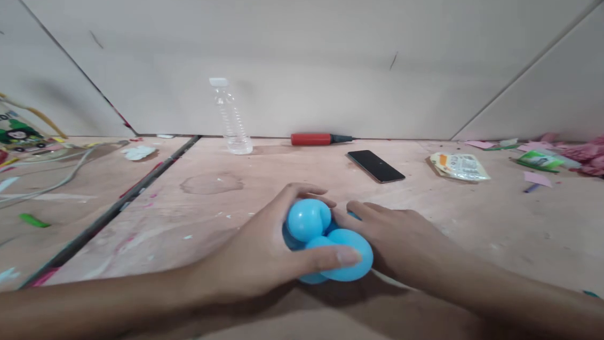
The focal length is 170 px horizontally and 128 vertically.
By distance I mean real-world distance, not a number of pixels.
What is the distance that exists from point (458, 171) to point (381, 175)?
0.236 metres

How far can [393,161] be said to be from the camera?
479 mm

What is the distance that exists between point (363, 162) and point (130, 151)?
1.974 ft

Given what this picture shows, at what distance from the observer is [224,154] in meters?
0.479

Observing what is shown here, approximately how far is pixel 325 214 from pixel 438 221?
260 millimetres

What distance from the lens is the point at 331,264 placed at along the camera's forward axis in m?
0.119

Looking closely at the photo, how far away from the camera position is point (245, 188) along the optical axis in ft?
1.194

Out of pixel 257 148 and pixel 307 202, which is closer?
pixel 307 202

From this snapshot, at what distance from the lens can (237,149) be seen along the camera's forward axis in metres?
0.477

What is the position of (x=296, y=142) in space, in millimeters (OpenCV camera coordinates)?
(-15, -112, 528)

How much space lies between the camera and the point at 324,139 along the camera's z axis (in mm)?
531

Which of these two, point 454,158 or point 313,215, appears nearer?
point 313,215

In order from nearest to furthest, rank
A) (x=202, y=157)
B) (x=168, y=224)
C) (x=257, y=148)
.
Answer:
(x=168, y=224), (x=202, y=157), (x=257, y=148)

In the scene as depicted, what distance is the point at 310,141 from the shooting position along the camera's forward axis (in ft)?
1.734

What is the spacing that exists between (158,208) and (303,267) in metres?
0.321

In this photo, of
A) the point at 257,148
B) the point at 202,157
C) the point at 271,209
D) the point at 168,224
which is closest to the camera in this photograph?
the point at 271,209

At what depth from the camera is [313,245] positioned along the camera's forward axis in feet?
0.517

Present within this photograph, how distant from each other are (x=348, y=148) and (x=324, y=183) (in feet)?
0.715

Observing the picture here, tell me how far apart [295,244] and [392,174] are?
35.3 cm

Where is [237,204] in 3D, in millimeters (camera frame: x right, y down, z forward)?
(-118, 84, 326)

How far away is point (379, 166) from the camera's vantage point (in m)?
0.443

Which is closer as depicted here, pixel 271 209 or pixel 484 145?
pixel 271 209

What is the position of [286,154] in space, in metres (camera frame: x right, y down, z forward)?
(-0.041, -0.057, 0.487)
